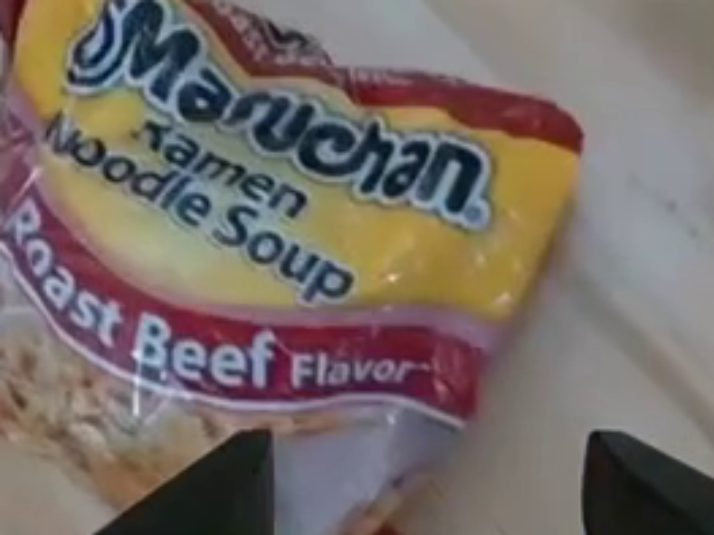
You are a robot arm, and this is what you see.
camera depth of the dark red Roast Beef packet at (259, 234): 15.5 centimeters.
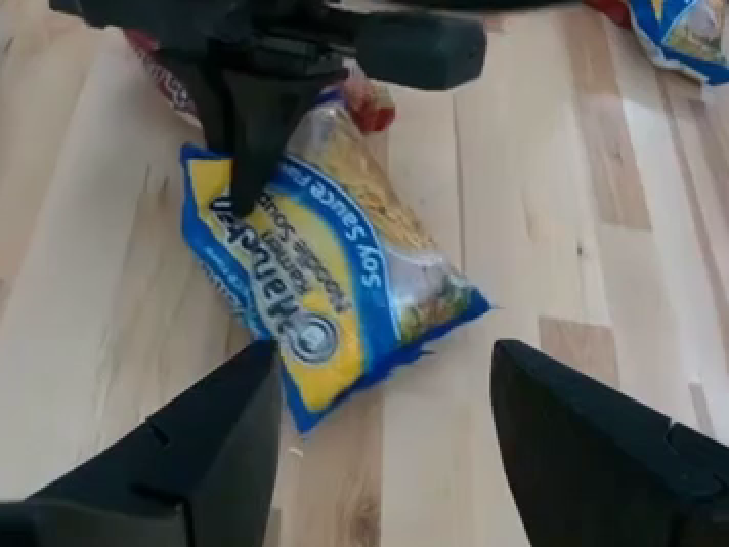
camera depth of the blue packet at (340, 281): 29.3 centimeters.
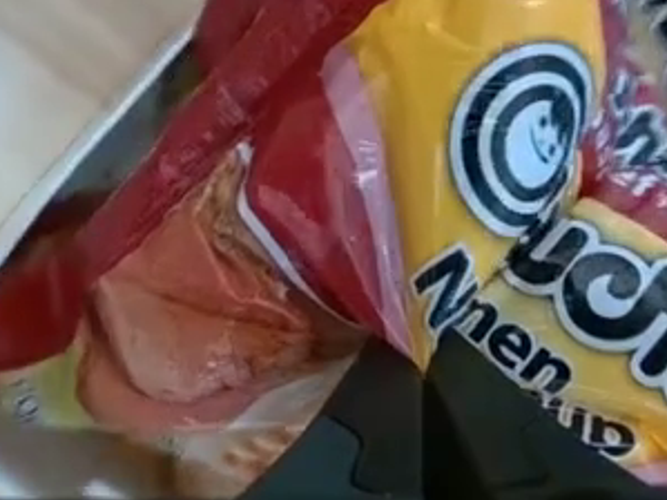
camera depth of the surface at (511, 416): 7.4 centimeters.
